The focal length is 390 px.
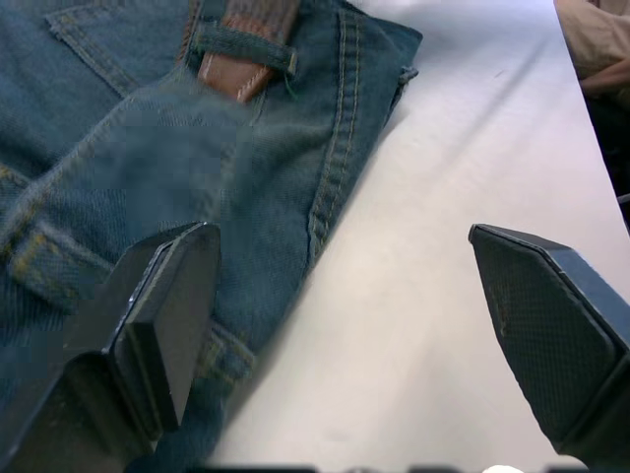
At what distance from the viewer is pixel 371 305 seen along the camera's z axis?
0.481 ft

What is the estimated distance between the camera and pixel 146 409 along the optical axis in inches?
2.53

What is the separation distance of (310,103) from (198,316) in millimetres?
132

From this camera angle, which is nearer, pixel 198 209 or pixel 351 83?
pixel 198 209

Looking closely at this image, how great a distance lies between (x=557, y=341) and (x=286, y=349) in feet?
0.278

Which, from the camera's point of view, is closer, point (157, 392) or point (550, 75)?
point (157, 392)

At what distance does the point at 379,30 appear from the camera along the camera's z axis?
8.28 inches

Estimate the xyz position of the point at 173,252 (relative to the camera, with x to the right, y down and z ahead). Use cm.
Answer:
(-2.6, 0.3, 7.2)

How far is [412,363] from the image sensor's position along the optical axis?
0.450 feet

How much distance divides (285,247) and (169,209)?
1.73 inches

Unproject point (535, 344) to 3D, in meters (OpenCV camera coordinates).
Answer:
(0.042, 0.021, 0.074)

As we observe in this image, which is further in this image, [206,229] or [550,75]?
[550,75]

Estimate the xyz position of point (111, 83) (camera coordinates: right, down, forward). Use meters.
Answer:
(-0.076, -0.057, 0.144)

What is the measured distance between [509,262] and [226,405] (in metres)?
0.089

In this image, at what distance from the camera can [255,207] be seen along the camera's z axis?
135 mm

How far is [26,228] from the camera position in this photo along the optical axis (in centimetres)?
9.8

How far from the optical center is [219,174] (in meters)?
0.133

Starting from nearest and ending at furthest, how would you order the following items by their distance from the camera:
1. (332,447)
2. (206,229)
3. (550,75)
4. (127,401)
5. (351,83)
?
(127,401) → (206,229) → (332,447) → (351,83) → (550,75)

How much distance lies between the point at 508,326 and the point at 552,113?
0.686 feet

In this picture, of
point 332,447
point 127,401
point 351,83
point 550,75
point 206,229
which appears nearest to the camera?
point 127,401

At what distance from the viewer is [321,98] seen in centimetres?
18.6

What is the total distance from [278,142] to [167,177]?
0.163 feet

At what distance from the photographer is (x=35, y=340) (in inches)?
3.46
